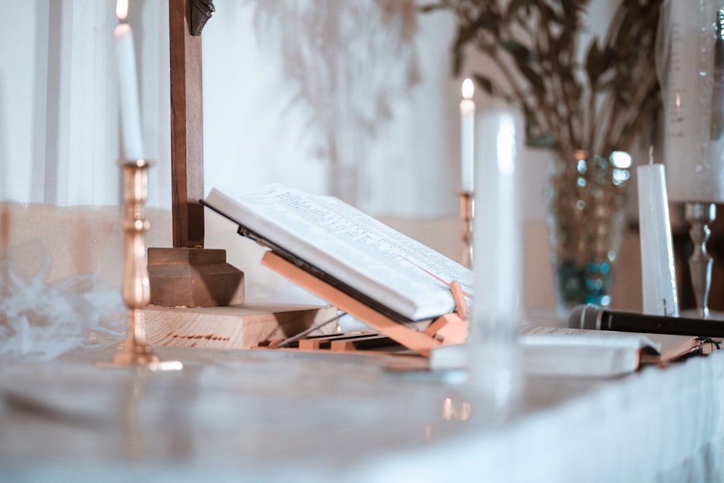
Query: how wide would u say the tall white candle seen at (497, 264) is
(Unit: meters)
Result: ~0.035 m
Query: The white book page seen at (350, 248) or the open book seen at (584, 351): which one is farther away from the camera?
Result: The white book page
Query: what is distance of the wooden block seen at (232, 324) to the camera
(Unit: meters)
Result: ~1.302 m
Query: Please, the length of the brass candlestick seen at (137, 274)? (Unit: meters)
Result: ~0.195 m
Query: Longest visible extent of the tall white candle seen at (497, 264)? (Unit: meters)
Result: ~0.228 m
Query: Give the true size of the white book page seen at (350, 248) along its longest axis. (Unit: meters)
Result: ~0.297 m
